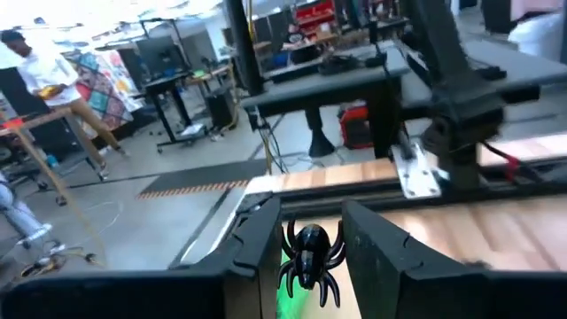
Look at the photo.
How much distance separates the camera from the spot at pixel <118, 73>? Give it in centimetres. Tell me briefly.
Roughly 526 centimetres.

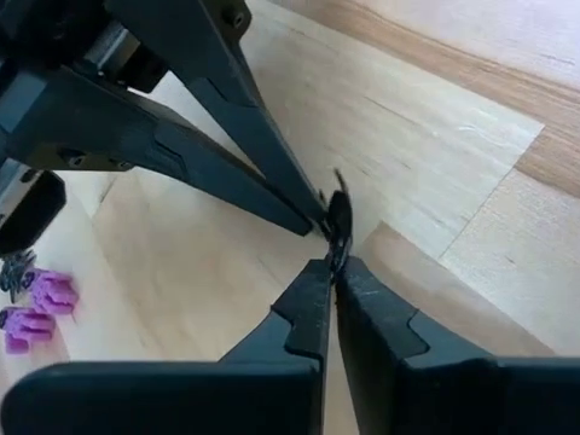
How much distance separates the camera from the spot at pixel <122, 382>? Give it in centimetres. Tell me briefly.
Roughly 4 centimetres.

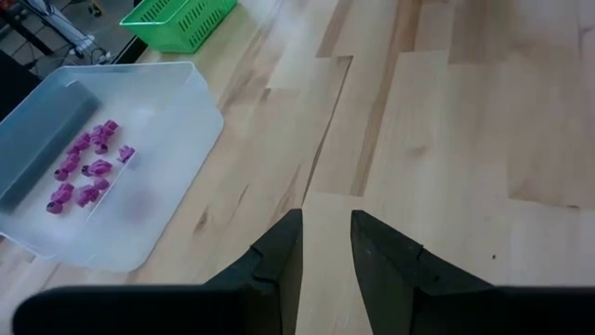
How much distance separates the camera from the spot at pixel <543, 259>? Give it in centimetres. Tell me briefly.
Roughly 16 centimetres.

